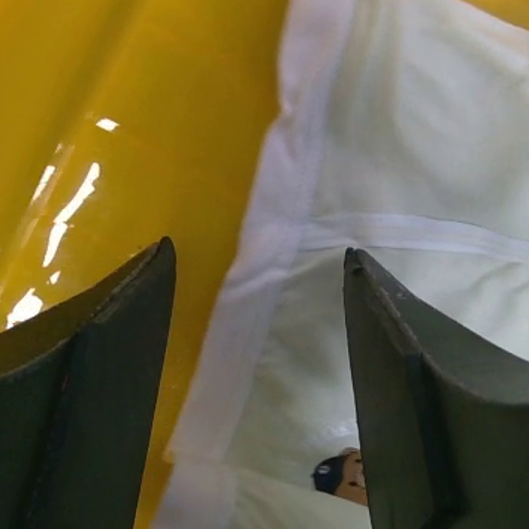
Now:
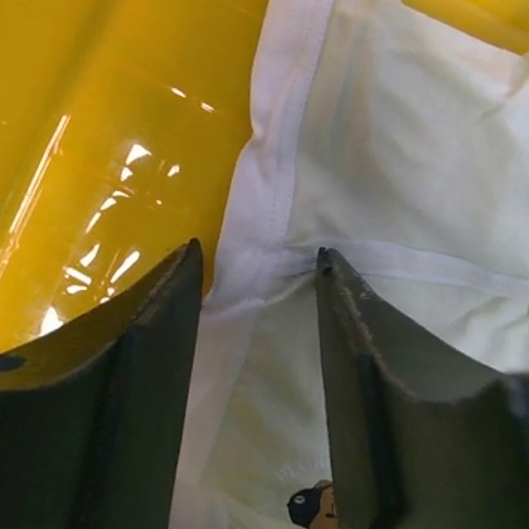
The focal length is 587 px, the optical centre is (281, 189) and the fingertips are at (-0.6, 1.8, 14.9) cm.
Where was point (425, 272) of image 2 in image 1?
[444, 242]
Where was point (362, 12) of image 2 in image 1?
out of view
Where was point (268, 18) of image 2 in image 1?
out of view
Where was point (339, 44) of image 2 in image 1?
[367, 23]
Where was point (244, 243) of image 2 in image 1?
[270, 216]
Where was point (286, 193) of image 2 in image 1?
[312, 169]
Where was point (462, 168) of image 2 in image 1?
[485, 138]
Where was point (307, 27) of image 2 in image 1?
[334, 7]
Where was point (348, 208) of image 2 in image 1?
[373, 182]
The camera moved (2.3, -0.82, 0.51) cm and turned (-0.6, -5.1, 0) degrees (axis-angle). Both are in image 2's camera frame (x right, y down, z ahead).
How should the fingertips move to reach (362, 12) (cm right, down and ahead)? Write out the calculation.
Match in image 1: out of view, so can't triangulate
Depth by eye ≈ 13.0 cm
Right of the camera = (x − centre x) × depth ÷ focal length = (362 − 281) × 13.0 ÷ 587 = 1.8 cm
Down from the camera = (y − centre y) × depth ÷ focal length = (12 − 189) × 13.0 ÷ 587 = -3.9 cm
From the fingertips = (right, down, depth) − fingertips = (1.8, -3.9, 13.0) − (-0.6, 1.8, 14.9) = (2.4, -5.7, -1.9) cm
Would the fingertips close on that exact spot? no
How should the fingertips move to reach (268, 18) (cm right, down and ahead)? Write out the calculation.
Match in image 1: out of view, so can't triangulate
Depth by eye ≈ 13.8 cm
Right of the camera = (x − centre x) × depth ÷ focal length = (268 − 281) × 13.8 ÷ 587 = -0.3 cm
Down from the camera = (y − centre y) × depth ÷ focal length = (18 − 189) × 13.8 ÷ 587 = -4.0 cm
From the fingertips = (right, down, depth) − fingertips = (-0.3, -4.0, 13.8) − (-0.6, 1.8, 14.9) = (0.3, -5.8, -1.1) cm
Would the fingertips close on that exact spot? no
